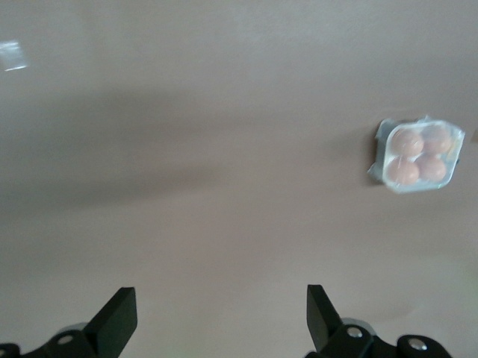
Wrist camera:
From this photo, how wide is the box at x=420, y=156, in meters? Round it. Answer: I'd say 0.12m.
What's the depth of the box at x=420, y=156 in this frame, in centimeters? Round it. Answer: I'd say 44cm.
